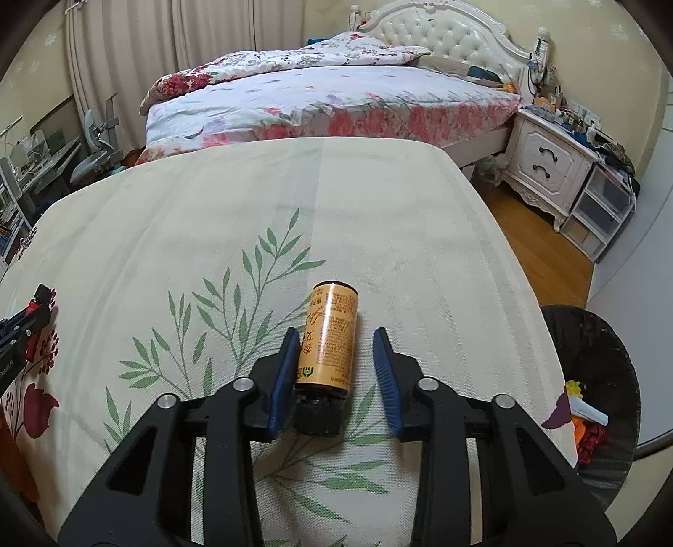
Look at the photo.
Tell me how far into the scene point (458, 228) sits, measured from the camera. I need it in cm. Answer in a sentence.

The camera sees point (458, 228) at a depth of 17.8 centimetres.

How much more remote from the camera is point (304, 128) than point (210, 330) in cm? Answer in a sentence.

The distance from the camera to point (304, 128) exceeds that to point (210, 330) by 33.0 centimetres.

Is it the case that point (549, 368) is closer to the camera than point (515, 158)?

Yes

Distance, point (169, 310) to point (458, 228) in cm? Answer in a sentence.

Point (458, 228) lies at a distance from point (169, 310) of about 20.8 centimetres.

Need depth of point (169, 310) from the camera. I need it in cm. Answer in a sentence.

Point (169, 310) has a depth from the camera of 13.6 centimetres.

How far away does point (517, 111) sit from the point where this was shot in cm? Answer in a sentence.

As far as I can tell, point (517, 111) is 94.8 centimetres from the camera.

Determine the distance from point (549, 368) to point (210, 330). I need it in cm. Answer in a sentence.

The real-world distance between point (549, 368) and point (210, 330) is approximately 19.8 centimetres.

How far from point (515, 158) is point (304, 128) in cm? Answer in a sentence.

The direct distance between point (304, 128) and point (515, 158) works out to 132.9 centimetres.

